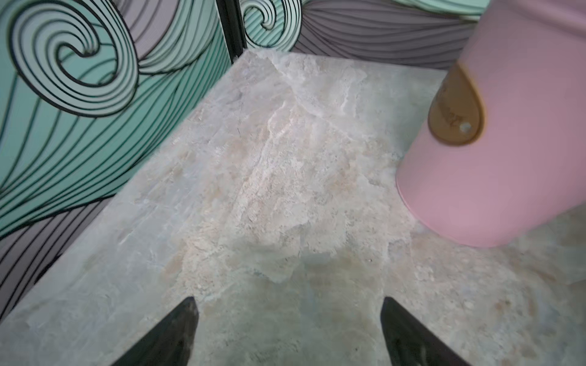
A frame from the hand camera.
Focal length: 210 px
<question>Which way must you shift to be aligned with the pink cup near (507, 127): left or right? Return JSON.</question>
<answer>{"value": "right"}</answer>
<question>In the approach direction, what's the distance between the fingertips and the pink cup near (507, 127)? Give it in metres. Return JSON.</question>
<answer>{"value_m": 0.043}</answer>
